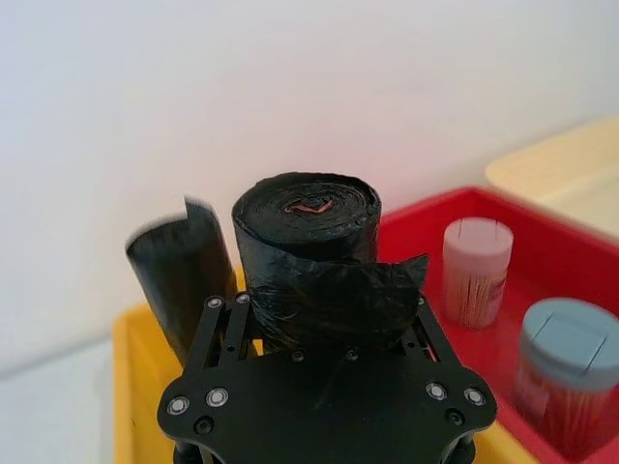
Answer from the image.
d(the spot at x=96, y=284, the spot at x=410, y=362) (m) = 0.32
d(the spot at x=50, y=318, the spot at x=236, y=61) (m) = 0.27
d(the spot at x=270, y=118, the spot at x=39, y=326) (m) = 0.27
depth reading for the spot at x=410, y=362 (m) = 0.11
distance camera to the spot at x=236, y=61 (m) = 0.30
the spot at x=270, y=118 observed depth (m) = 0.33
